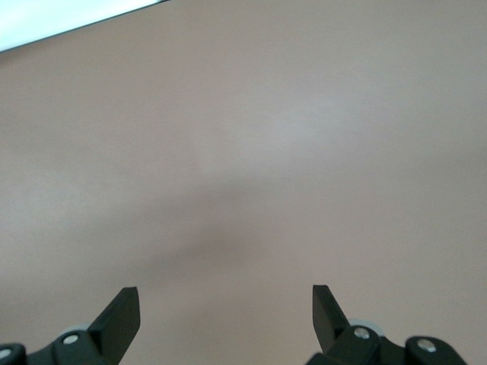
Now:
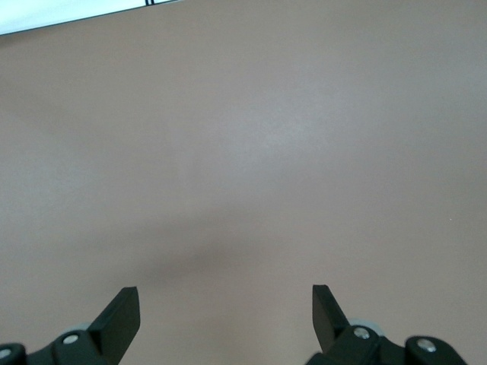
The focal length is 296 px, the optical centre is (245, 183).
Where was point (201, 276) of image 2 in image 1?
[248, 333]
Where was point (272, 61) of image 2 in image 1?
[323, 60]
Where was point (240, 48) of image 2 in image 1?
[282, 47]
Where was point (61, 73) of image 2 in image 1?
[62, 95]
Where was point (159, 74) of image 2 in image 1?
[182, 87]
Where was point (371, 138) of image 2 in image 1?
[458, 151]
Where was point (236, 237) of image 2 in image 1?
[289, 284]
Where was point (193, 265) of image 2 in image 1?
[238, 319]
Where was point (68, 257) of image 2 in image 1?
[88, 316]
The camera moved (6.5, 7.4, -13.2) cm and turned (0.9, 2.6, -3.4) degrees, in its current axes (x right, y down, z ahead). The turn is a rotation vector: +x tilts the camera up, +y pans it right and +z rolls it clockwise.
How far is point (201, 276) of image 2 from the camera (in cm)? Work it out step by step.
In image 1: (248, 333)
Lens distortion: small
Without the rotation = (248, 333) rotated by (-0.9, -2.6, 3.4) degrees = (225, 339)
Shift in y = 339 − 276 = 63 px
Pixels from centre = 339 − 183 = 156 px
Depth = (focal length × move down − pixels from centre × move ahead) ÷ shift = (296 × 7.4 − 156 × (-13.2)) ÷ 63 = (2190.4 − (-2059.2)) ÷ 63 = 4249.6 ÷ 63 = 67.5 cm
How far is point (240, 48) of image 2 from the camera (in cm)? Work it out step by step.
In image 1: (282, 47)
Lens distortion: small
Without the rotation = (282, 47) rotated by (-0.9, -2.6, 3.4) degrees = (276, 55)
Shift in x = 276 − 240 = 36 px
Pixels from centre = 276 − 245 = 31 px
Depth = (focal length × move right − pixels from centre × move ahead) ÷ shift = (296 × 6.5 − 31 × (-13.2)) ÷ 36 = (1924 − (-409.2)) ÷ 36 = 2333.2 ÷ 36 = 64.8 cm
